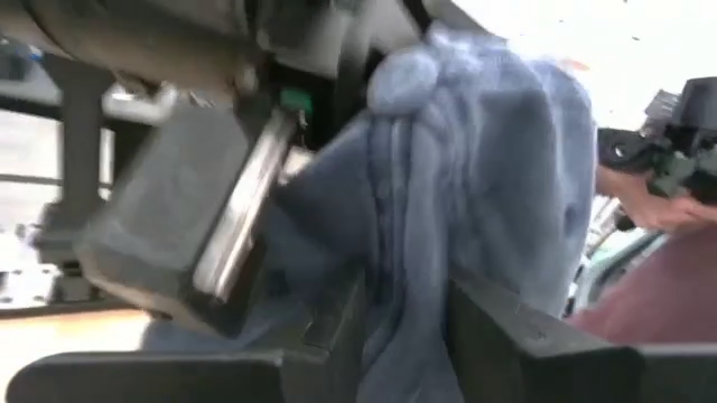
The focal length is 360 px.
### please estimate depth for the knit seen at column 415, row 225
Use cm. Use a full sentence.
The z-distance from the camera to the knit seen at column 415, row 225 is 8.9 centimeters.

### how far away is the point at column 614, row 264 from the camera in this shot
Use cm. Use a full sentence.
In this image, the depth of the point at column 614, row 264 is roughly 163.8 centimeters.

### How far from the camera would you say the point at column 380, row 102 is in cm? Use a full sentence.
The distance from the camera to the point at column 380, row 102 comes out to 8.8 centimeters.

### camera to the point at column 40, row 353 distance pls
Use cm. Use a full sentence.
The camera sees the point at column 40, row 353 at a depth of 45.8 centimeters.

